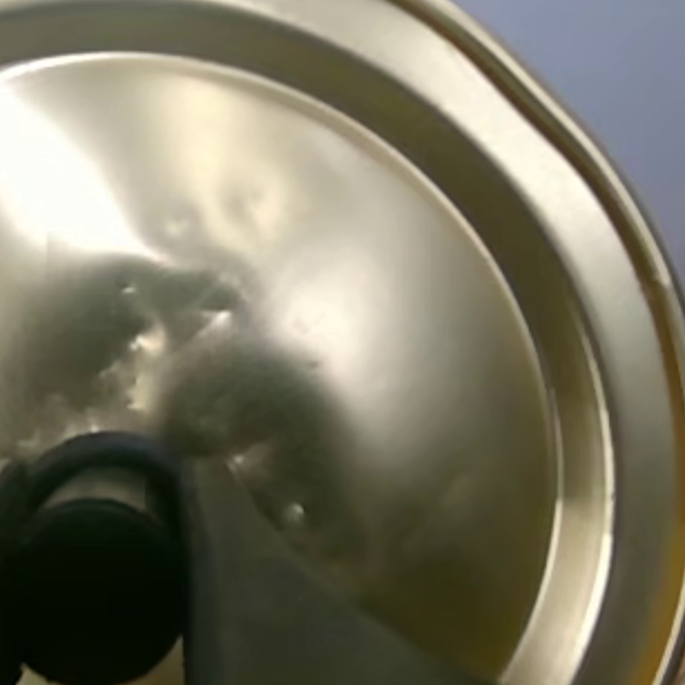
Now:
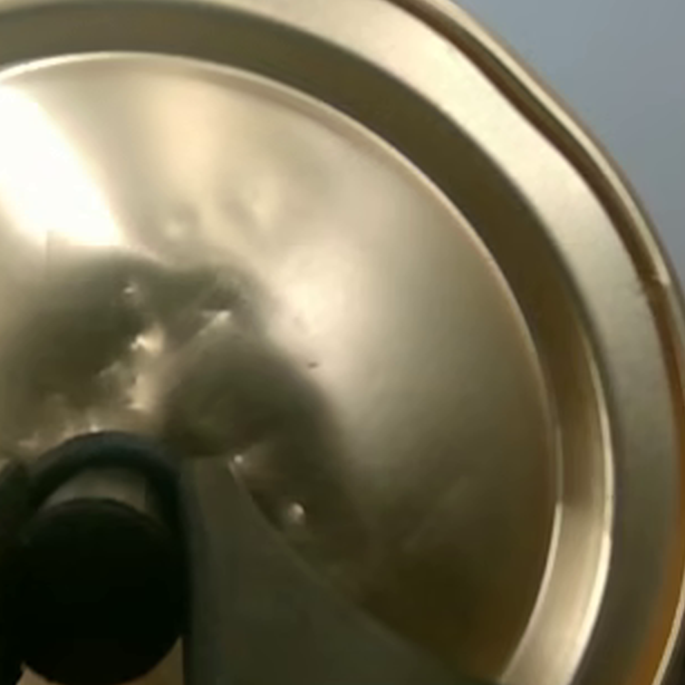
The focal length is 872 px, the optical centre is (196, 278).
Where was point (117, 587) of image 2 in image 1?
moved
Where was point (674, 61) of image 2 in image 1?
[608, 17]
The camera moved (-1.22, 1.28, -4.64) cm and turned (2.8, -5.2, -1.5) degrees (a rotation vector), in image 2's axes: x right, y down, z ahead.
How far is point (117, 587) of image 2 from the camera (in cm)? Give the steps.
Match in image 1: it moved, so can't triangulate
Depth ≈ 10.9 cm
